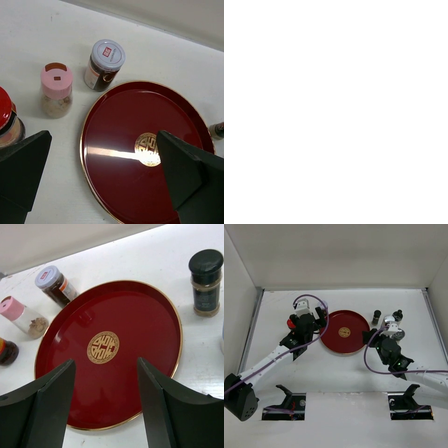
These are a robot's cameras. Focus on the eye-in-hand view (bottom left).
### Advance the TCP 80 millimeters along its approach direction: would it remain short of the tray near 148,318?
Yes

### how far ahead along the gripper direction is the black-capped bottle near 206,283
~134 millimeters

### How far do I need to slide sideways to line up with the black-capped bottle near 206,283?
134 millimeters to the right

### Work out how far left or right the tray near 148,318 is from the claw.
77 millimeters to the right

